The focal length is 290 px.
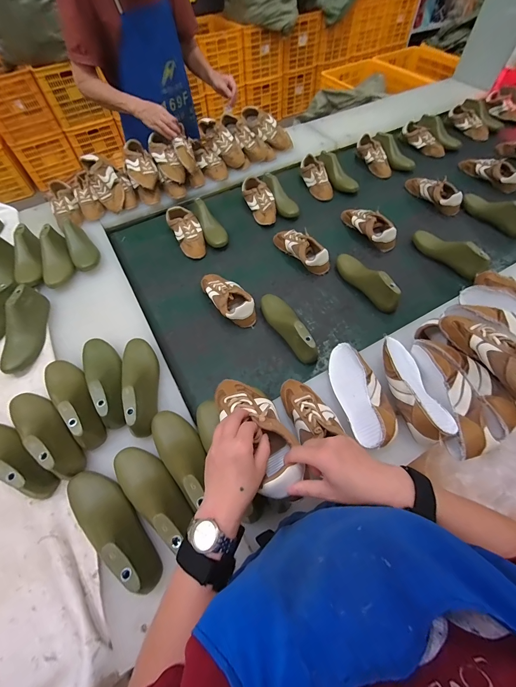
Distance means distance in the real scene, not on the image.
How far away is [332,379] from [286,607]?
0.460 meters

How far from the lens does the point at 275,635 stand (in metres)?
0.178

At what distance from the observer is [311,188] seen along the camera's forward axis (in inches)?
43.60

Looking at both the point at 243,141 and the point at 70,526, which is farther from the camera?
the point at 243,141

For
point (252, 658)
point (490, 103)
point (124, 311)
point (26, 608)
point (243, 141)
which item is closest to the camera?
point (252, 658)

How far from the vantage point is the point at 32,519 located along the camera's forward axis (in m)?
0.528

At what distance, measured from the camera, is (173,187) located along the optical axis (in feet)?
3.413

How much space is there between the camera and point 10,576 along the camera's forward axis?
48.7 cm

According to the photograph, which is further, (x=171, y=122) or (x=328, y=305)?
(x=171, y=122)

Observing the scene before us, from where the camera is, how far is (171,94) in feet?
3.640

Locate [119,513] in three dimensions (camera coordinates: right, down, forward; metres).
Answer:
(-0.231, 0.284, 0.481)

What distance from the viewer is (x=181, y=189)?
104.2 cm

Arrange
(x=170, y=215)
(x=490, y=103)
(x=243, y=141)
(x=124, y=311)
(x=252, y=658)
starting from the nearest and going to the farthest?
(x=252, y=658) < (x=124, y=311) < (x=170, y=215) < (x=243, y=141) < (x=490, y=103)

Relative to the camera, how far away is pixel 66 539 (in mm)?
503

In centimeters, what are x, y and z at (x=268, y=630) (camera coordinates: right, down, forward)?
(0.7, 18.2, 18.3)

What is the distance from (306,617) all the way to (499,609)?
0.112 meters

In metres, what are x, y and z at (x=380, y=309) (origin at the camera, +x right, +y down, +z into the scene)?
(0.339, -0.094, 0.797)

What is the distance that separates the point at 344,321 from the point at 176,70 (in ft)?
3.762

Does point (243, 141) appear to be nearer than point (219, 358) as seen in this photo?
No

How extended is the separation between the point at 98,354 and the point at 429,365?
730 millimetres

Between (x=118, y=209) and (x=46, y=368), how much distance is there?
0.624m

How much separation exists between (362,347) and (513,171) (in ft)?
3.240

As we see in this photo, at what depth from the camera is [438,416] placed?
1.747ft
